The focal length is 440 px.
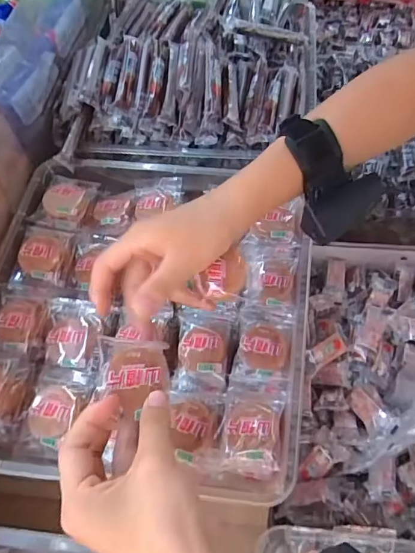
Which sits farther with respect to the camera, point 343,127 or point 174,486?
point 343,127

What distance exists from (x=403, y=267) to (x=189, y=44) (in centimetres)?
37.8

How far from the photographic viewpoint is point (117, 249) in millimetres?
318

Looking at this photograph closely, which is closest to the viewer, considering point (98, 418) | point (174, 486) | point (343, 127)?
point (174, 486)

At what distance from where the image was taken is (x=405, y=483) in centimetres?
44.0

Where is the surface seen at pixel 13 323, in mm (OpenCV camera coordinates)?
(-175, 40, 430)

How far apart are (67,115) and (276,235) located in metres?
0.267

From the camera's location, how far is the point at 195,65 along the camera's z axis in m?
0.494

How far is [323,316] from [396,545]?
0.227 m

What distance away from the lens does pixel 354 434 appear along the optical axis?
449 mm

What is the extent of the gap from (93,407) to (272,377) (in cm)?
16.5

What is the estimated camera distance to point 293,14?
0.579m

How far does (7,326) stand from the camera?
43.2cm

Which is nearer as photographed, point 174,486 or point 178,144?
point 174,486

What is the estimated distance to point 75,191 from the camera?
1.577 ft

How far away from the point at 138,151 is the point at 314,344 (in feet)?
0.968

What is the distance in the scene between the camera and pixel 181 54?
50.2 centimetres

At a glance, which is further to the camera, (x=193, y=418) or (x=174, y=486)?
(x=193, y=418)

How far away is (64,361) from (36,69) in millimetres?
304

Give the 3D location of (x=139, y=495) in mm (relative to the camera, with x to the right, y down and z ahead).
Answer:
(-34, 114, 248)

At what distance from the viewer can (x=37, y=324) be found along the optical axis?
0.432 meters

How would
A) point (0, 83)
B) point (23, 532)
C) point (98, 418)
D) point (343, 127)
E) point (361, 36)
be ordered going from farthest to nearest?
point (361, 36), point (0, 83), point (23, 532), point (343, 127), point (98, 418)

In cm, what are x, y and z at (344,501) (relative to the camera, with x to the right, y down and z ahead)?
(13.0, 20.9, 41.9)
